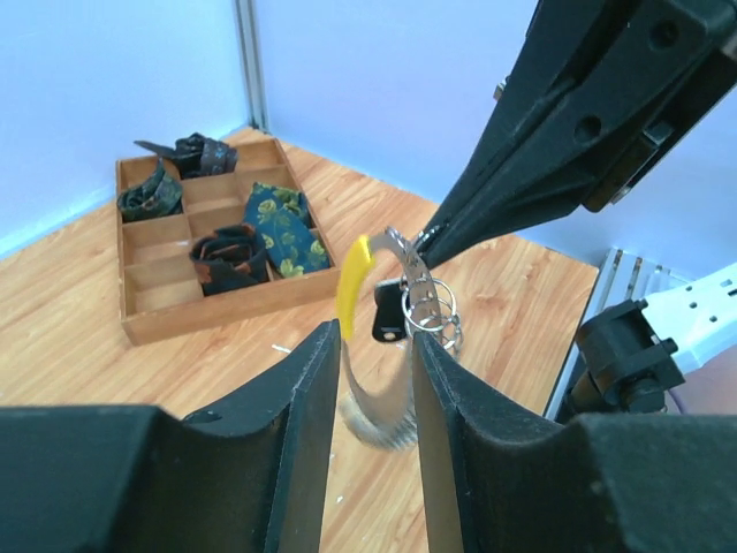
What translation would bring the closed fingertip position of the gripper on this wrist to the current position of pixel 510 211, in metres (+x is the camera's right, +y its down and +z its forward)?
(0.059, -0.048, 0.045)

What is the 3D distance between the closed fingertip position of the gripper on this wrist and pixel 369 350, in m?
0.402

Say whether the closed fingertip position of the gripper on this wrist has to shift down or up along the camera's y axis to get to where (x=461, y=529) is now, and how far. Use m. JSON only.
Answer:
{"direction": "down", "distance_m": 0.019}

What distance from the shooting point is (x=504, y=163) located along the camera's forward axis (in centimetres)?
17.0

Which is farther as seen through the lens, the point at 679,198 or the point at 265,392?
the point at 679,198

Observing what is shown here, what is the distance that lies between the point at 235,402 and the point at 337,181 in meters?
0.735

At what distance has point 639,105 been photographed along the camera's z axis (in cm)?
14.0

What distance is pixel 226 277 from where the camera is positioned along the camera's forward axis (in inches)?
20.71

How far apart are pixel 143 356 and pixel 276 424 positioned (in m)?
0.522

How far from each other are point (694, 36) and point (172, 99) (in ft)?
2.666

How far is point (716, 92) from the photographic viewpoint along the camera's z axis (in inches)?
5.91

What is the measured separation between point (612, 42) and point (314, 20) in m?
0.721

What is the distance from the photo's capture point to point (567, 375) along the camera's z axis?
0.536 m

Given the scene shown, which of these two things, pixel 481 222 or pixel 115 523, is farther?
pixel 481 222

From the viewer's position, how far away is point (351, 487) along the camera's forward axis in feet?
1.418

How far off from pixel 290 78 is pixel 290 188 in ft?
0.871

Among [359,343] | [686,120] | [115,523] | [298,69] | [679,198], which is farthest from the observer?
[298,69]

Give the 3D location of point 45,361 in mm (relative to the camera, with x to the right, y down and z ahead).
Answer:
(-376, 92, 506)

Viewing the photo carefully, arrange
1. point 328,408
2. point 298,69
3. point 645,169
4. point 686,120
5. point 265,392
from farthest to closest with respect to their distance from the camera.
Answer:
point 298,69 → point 645,169 → point 686,120 → point 328,408 → point 265,392

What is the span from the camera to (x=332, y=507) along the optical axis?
0.418 m

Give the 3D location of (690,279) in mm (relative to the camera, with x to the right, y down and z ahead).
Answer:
(476, -2, 673)

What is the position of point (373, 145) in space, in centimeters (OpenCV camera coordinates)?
(-0.4, -24.9, 83.2)

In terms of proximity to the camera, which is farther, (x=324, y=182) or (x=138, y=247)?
(x=324, y=182)

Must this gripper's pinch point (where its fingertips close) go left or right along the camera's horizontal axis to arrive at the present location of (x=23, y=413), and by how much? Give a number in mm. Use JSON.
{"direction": "left", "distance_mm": 26}

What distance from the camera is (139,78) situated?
0.700 m

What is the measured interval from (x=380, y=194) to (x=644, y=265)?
1.421 ft

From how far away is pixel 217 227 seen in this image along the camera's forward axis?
25.67 inches
